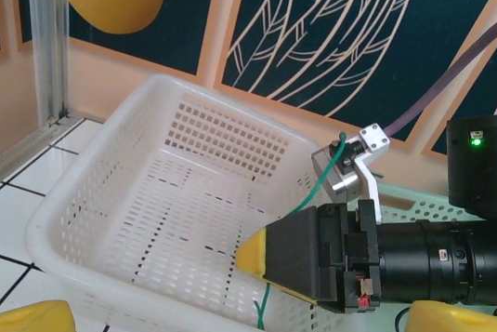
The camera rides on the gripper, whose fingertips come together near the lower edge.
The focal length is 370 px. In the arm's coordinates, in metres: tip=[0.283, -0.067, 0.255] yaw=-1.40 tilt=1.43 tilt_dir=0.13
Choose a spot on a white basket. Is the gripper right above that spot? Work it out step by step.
White basket: at (140, 228)
Going straight down, the gripper lands: below the image
Gap right in the image ≈ -0.055 m
Gap up in the image ≈ 0.276 m
Image right, in the arm's axes = (cos(yaw), sin(yaw)) = (cos(-1.40), sin(-1.40)) = (0.170, -0.985)
Image up, in the arm's axes = (-sin(yaw), cos(yaw)) = (0.985, 0.170)
Move = gap right · image right + gap up · image up = -0.055 · (0.170, -0.985) + 0.276 · (0.985, 0.170) = (0.263, 0.101) m
Goal = tip + move = (0.283, -0.067) + (0.263, 0.101) = (0.546, 0.034) m
Distance to move = √(0.263² + 0.101²) = 0.282 m
Lined up (within 0.02 m)? 0.282 ≥ 0.02, so no
